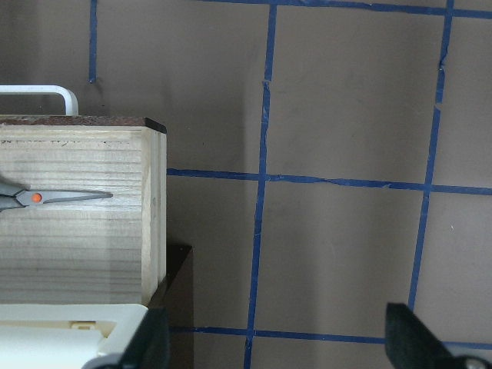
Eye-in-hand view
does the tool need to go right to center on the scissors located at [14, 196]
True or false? False.
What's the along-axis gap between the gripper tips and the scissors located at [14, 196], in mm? 238
